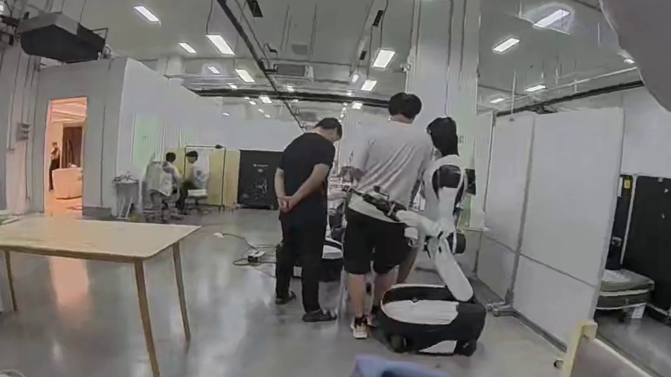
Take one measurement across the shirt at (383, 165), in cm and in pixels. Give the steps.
Actual size ≈ 41.9 cm
Edge pixels: (356, 151), (415, 183)
Size in the image = sqrt((415 - 356)^2 + (183 - 151)^2) = 67 px
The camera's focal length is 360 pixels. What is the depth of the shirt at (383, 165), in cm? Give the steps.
Depth = focal length * actual size / size in the image = 360 * 41.9 / 67 = 225.1 cm
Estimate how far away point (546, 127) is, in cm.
269.8
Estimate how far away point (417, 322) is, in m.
2.23
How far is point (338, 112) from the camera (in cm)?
776.2
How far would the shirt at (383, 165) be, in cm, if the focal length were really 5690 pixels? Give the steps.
Depth = focal length * actual size / size in the image = 5690 * 41.9 / 67 = 3558.4 cm
